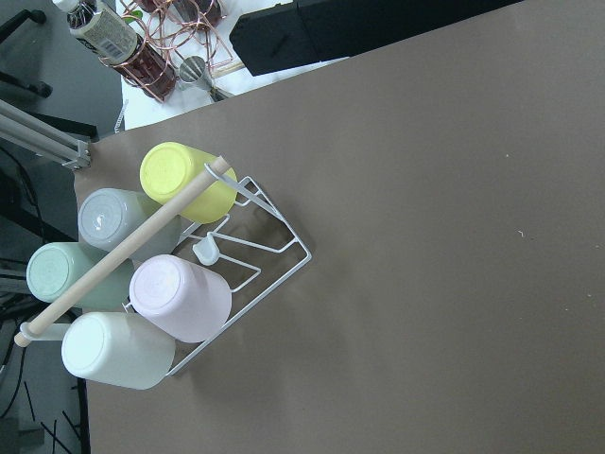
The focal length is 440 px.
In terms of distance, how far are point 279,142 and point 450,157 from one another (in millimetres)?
206

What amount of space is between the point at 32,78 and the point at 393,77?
1.902 meters

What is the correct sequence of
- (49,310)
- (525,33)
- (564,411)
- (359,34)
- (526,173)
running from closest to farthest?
1. (49,310)
2. (564,411)
3. (526,173)
4. (525,33)
5. (359,34)

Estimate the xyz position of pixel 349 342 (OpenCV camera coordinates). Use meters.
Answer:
(0.050, 0.123, 0.479)

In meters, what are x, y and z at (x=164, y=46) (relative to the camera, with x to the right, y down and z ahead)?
(-0.229, -0.301, 0.725)

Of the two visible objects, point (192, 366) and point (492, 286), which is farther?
point (192, 366)

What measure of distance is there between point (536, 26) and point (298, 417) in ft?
1.674

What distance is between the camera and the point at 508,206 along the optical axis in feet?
1.520

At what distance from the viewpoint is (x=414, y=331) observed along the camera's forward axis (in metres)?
0.463

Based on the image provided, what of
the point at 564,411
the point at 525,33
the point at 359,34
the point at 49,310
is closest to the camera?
the point at 49,310

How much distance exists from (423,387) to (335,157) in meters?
0.274

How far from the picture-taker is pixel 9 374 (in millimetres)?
1490

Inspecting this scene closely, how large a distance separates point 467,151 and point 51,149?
19.70 inches

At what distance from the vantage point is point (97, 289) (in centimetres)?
44.0

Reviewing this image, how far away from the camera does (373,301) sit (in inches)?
18.94

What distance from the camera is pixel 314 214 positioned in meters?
0.521

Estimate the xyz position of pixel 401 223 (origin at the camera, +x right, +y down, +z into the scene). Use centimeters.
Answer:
(11.0, -0.7, 49.1)

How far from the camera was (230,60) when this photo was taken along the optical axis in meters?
0.710

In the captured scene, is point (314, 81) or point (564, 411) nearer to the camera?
point (564, 411)

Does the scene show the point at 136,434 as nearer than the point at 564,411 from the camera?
No

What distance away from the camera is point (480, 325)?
447 mm

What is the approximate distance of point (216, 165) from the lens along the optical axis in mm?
366

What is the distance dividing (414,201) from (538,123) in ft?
0.506
